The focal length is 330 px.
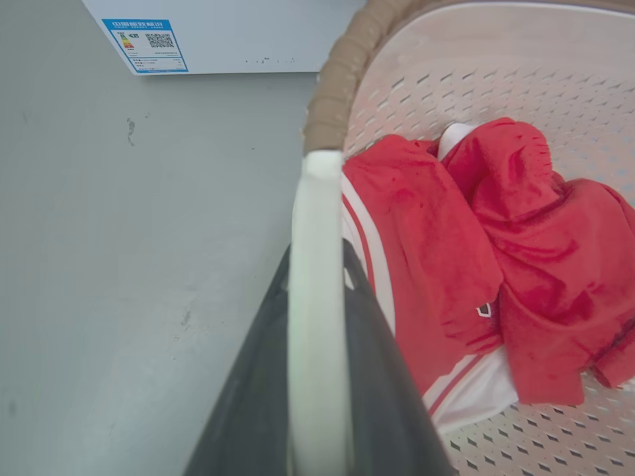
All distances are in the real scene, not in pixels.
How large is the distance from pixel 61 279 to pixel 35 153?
193 mm

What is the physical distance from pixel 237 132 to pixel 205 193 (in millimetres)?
107

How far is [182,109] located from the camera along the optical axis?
0.497 metres

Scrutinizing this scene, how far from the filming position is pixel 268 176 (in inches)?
19.16

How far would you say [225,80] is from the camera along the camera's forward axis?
504mm

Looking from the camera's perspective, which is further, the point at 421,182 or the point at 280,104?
the point at 280,104

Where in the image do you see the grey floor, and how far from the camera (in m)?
(72, 264), 0.445 m

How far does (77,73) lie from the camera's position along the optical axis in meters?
0.485

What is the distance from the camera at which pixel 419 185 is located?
21.7 cm

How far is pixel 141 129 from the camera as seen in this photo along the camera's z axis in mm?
488

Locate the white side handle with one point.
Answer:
(316,198)

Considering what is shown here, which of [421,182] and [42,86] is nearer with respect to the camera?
[421,182]

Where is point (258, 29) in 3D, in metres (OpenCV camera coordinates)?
(-0.071, -0.251, 0.383)

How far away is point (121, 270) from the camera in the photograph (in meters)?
0.442

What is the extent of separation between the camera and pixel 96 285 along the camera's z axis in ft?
1.437

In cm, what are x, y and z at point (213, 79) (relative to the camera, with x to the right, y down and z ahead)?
(-16.2, -24.7, 50.3)

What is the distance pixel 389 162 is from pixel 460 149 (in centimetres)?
5.1

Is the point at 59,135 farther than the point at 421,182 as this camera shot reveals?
Yes

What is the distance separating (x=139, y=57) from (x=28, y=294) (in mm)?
350
